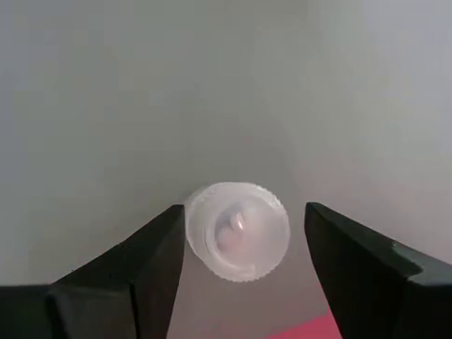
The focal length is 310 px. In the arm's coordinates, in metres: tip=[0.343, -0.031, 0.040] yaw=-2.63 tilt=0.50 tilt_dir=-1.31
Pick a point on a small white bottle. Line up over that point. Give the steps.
Small white bottle: pixel (236, 231)
Going straight down, the gripper lands at: (252, 219)
Offset right in the image ≈ -0.009 m
Offset up in the image ≈ -0.003 m
Image right, in the arm's axes = (cos(yaw), sin(yaw)) = (cos(-2.63), sin(-2.63)) = (-0.872, -0.490)
Image up, in the arm's axes = (-sin(yaw), cos(yaw)) = (0.490, -0.872)
Move = offset right × image right + offset up × image up = -0.009 × (-0.872, -0.490) + (-0.003) × (0.490, -0.872) = (0.006, 0.007) m
Target = tip + move = (0.343, -0.031) + (0.006, 0.007) = (0.349, -0.024) m
Distance to move = √(0.006² + 0.007²) = 0.009 m
Lined up before the move (within 0.02 m)? 0.009 < 0.02, so yes
